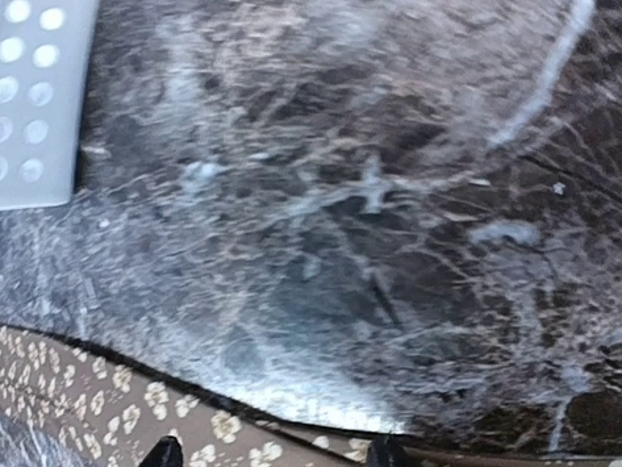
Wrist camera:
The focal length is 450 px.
Input: Need depth of the spot at 485,100 from the camera. I need it in mm. A rough figure will do.
Output: ~88 mm.
Input: What's the range from the camera to the spot at 441,161? I need it in mm. A rough figure will do.
Output: ~94 mm.
Input: Please determine whether the spot at 580,96 is closer to the camera than the spot at 343,319. (Y/N)
Output: Y.
Input: Which one is farther, camera-wise: the spot at 430,229 or the spot at 42,199?
Output: The spot at 42,199.
Input: Camera distance of the spot at 34,73? I need it in mm. A rough figure will do.
Output: ~138 mm.
